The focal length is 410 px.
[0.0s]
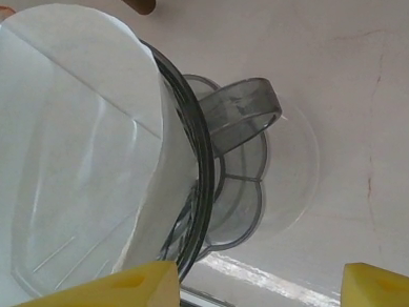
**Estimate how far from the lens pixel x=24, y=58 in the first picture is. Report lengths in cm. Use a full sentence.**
The camera is separated from pixel x=24, y=58 in the first picture by 14.9cm.

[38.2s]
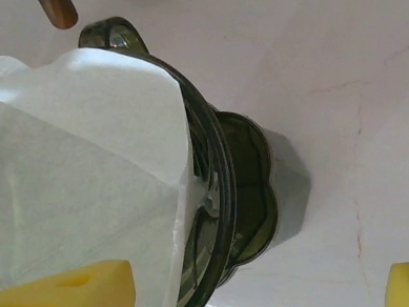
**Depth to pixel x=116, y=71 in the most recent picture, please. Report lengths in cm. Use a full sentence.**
The camera is separated from pixel x=116, y=71 in the most recent picture by 12.6cm.

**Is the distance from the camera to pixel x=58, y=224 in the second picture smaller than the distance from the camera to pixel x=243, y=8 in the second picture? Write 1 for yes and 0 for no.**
1

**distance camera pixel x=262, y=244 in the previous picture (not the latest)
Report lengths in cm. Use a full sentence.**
Measured from the camera, pixel x=262, y=244 in the previous picture (not the latest) is 31.6cm away.

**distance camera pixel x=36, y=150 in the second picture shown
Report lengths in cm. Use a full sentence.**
Pixel x=36, y=150 in the second picture shown is at a depth of 13.5cm.

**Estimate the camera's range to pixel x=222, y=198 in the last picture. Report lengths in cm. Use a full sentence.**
The distance between the lens and pixel x=222, y=198 in the last picture is 12.6cm.

